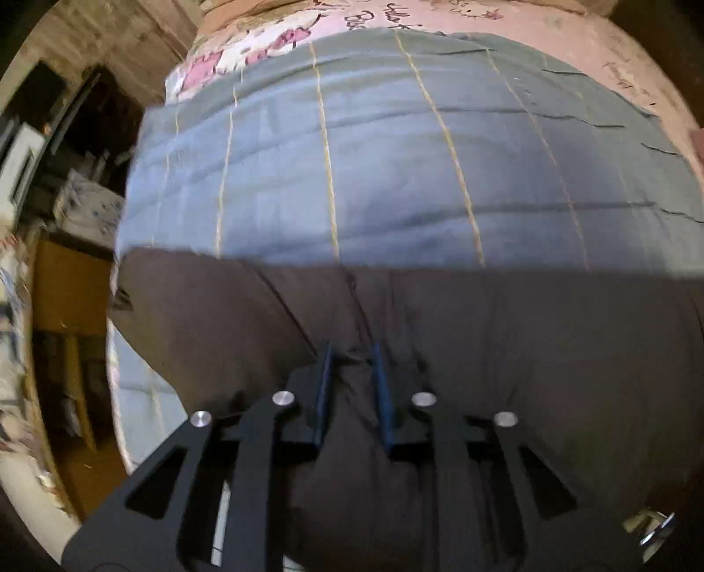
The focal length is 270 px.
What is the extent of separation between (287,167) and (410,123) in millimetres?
151

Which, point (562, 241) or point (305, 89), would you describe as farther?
point (305, 89)

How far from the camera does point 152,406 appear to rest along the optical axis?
0.296m

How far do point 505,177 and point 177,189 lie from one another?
1.397ft

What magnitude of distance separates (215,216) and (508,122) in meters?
0.380

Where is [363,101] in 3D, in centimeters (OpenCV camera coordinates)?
(1.3, -22.9, 28.4)

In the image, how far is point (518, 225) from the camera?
0.230 metres

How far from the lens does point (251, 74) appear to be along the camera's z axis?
0.334 metres

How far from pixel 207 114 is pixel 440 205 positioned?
39.3 centimetres

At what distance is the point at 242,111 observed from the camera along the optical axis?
31.9 centimetres

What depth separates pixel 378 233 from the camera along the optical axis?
0.822 feet

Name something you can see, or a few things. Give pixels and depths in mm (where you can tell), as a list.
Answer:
- pink printed sheet (274,43)
- blue-grey checked quilt (396,167): 260 mm
- large dark brown-olive garment (505,334)

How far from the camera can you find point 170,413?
0.287m

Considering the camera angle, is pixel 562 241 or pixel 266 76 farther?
pixel 266 76

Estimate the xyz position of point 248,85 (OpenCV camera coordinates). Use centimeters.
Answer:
(-17.1, -32.7, 33.0)

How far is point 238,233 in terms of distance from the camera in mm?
279

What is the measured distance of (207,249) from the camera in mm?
285
